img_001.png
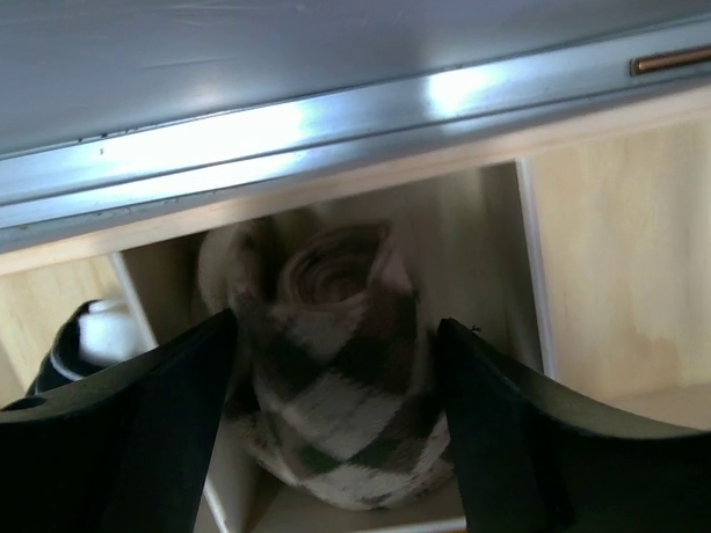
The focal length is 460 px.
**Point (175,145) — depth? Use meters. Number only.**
0.201

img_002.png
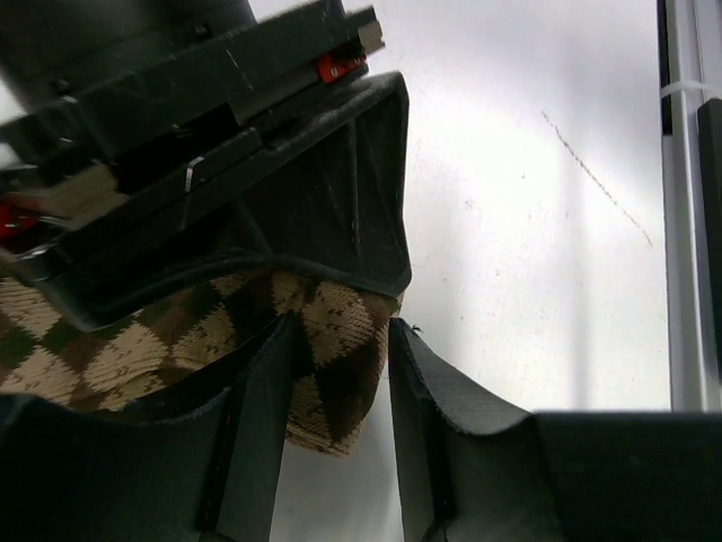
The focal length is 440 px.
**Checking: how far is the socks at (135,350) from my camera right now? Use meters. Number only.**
0.142

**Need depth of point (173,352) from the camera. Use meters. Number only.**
0.139

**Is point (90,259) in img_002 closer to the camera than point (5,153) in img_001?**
yep

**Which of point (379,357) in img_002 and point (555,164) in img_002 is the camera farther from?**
point (555,164) in img_002

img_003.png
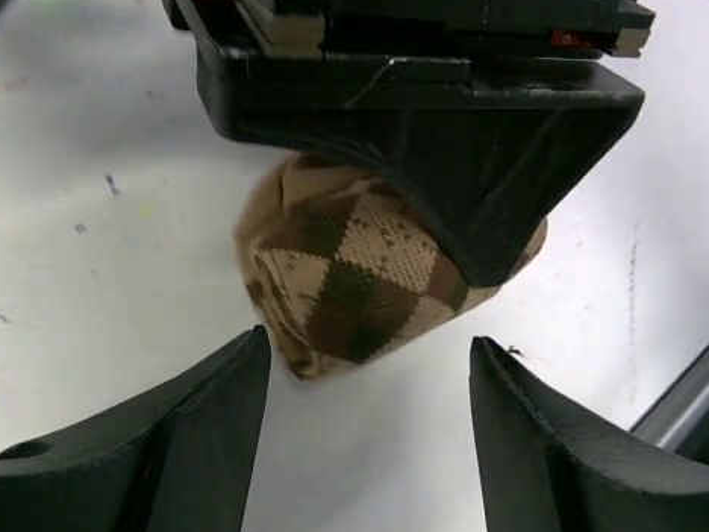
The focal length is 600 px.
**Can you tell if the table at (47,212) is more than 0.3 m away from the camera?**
nope

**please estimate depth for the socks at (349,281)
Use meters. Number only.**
0.164

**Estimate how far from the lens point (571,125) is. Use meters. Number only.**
0.150

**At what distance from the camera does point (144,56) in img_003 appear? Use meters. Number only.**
0.193

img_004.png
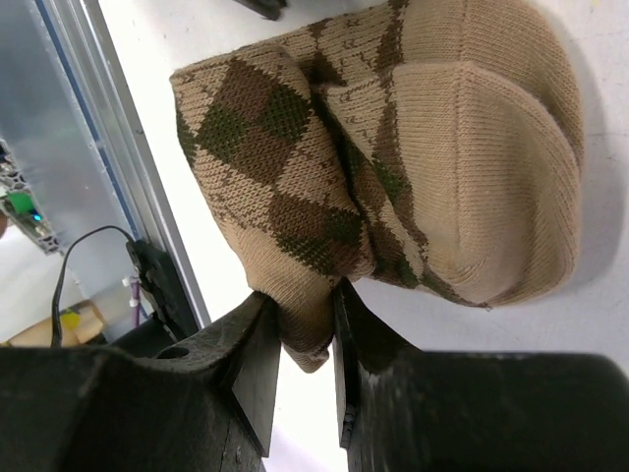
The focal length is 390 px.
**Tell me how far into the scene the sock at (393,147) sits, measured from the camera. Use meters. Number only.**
0.088

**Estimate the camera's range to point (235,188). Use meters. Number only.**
0.111

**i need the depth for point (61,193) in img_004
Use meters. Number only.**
0.479

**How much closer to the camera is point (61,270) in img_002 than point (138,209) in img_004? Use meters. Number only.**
0.239

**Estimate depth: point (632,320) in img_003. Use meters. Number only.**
0.298

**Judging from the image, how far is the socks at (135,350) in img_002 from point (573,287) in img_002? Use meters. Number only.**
0.198

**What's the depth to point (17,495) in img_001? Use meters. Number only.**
0.057

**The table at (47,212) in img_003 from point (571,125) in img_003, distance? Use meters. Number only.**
0.143

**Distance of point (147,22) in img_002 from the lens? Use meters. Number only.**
0.081

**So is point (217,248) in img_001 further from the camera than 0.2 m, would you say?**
nope

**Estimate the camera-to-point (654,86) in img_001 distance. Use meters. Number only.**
0.188

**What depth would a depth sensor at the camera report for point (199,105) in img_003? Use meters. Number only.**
0.199

